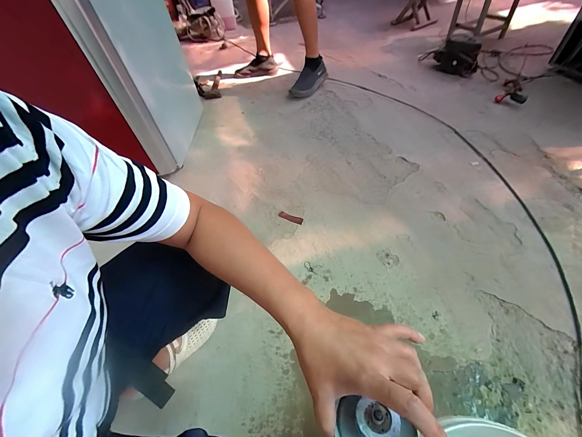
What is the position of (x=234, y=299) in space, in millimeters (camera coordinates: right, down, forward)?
(-160, 231, 769)

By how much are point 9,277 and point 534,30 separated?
9.388 feet

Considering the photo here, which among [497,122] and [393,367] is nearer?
[393,367]

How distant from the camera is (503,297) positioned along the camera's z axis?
703 mm

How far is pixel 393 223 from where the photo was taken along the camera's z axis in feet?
2.915

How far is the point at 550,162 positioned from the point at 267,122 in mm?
1210

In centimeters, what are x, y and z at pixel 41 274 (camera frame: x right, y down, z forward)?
(-18.5, 4.2, 20.1)

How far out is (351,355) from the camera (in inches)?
10.57

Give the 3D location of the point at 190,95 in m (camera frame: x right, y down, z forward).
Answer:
(-0.485, -0.593, 1.298)

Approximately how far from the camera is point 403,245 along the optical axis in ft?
2.746

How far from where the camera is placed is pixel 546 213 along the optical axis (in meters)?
0.879

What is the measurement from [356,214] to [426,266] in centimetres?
26.7

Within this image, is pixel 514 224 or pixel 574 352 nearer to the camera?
pixel 574 352

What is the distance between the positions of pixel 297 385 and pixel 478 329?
459 millimetres

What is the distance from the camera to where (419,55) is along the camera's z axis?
5.904 ft

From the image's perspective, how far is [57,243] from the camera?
8.59 inches

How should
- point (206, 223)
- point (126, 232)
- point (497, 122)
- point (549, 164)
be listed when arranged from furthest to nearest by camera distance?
point (497, 122) > point (549, 164) > point (206, 223) > point (126, 232)

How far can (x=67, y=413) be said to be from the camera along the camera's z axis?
21.5 cm

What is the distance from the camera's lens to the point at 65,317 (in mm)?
219

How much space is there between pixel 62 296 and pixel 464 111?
5.093ft

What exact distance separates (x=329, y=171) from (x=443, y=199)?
1.406 ft

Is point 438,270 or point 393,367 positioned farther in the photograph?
point 438,270

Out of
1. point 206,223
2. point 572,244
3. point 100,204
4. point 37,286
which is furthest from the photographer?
point 572,244
